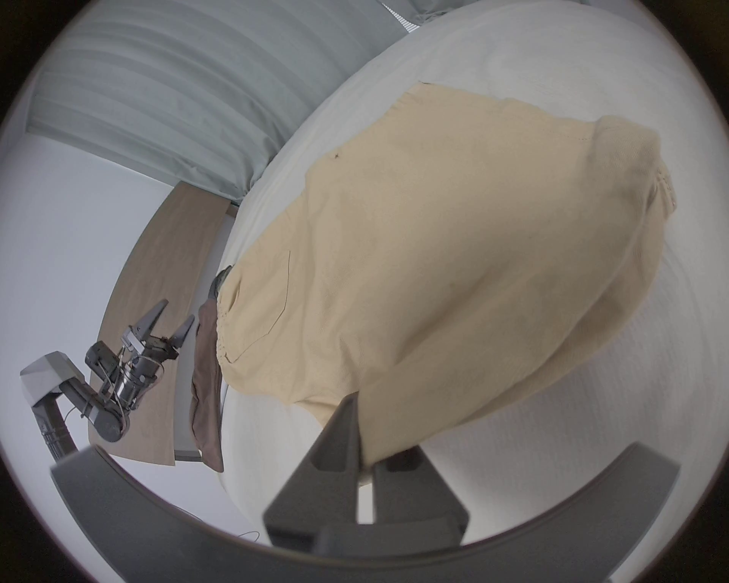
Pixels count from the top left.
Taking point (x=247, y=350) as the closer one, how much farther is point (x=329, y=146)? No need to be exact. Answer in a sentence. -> Along the viewing axis, point (x=329, y=146) lies beyond point (x=247, y=350) by 11 cm.
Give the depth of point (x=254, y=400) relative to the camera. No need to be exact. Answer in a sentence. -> The estimated depth of point (x=254, y=400) from the camera is 23 cm.
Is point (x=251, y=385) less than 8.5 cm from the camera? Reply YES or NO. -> NO.
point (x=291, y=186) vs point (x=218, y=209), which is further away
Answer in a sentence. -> Between point (x=291, y=186) and point (x=218, y=209), the greater distance from the camera belongs to point (x=218, y=209).
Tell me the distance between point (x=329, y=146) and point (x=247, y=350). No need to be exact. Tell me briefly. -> The 3D distance between point (x=329, y=146) and point (x=247, y=350) comes to 36 cm.
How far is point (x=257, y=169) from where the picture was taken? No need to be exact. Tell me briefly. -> Point (x=257, y=169) appears at a camera distance of 100 cm.
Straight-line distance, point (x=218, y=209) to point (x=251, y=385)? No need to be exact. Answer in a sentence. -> Point (x=251, y=385) lies at a distance from point (x=218, y=209) of about 133 cm.
